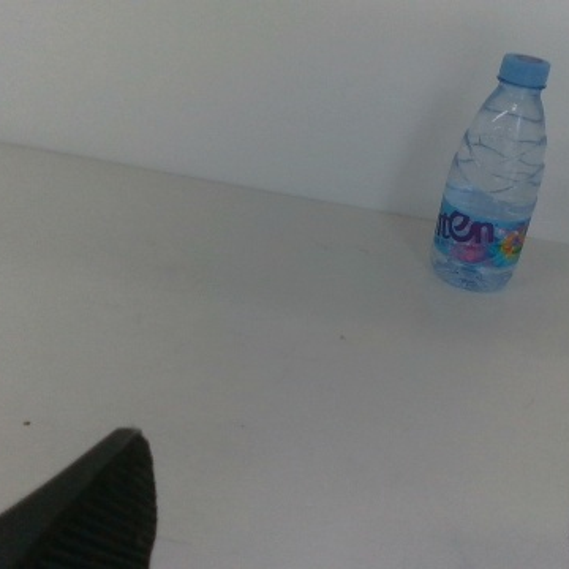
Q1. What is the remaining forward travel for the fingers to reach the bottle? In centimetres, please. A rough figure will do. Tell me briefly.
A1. Something like 39 cm.

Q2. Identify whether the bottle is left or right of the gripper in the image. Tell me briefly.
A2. Should be right.

